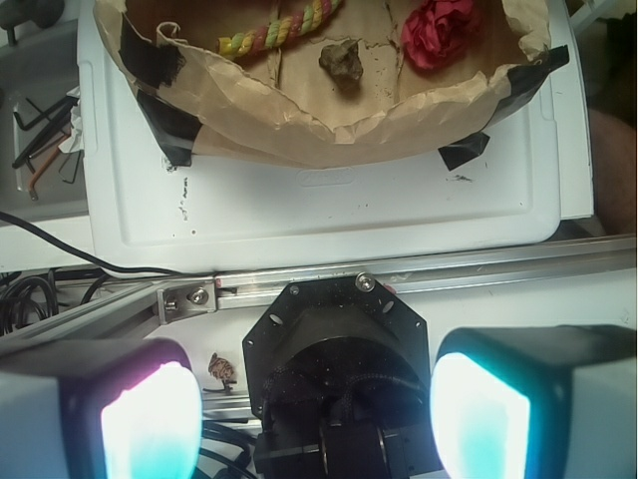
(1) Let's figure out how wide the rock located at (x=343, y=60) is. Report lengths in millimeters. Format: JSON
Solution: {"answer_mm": 31}
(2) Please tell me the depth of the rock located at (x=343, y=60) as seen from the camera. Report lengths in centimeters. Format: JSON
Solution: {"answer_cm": 25.2}
